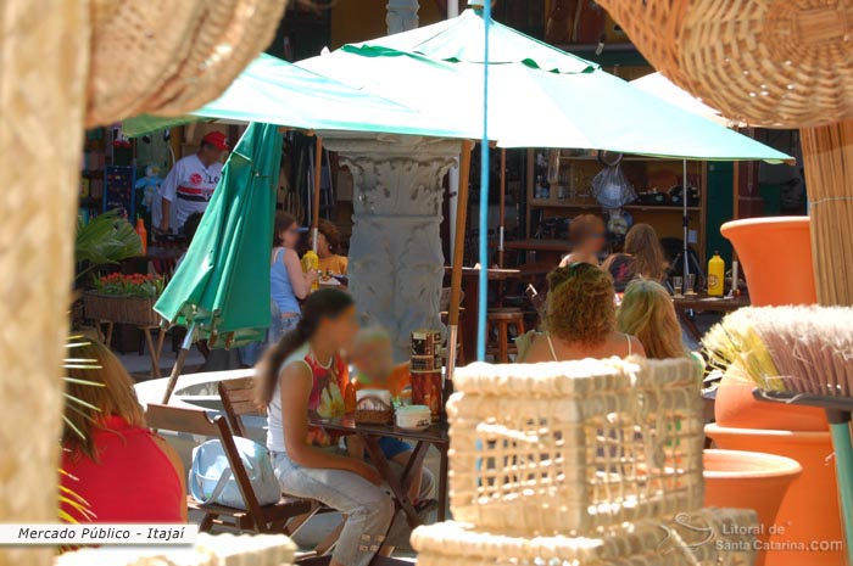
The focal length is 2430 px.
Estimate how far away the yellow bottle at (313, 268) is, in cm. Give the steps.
Endpoints: (311, 249), (311, 291)
Physical size ≈ 31.5 cm
Size in pixels = 291 - 249 = 42 px
Depth = focal length × physical size / size in pixels = 2430 × 31.5 / 42 = 1822.5 cm
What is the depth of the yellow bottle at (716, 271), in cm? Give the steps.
Endpoints: (716, 251), (716, 297)
Physical size ≈ 37.1 cm
Size in pixels = 297 - 251 = 46 px
Depth = focal length × physical size / size in pixels = 2430 × 37.1 / 46 = 1959.8 cm
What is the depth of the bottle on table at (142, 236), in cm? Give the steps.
Endpoints: (137, 218), (146, 253)
Physical size ≈ 33.2 cm
Size in pixels = √((146 - 137)² + (253 - 218)²) = 36 px
Depth = focal length × physical size / size in pixels = 2430 × 33.2 / 36 = 2241.0 cm
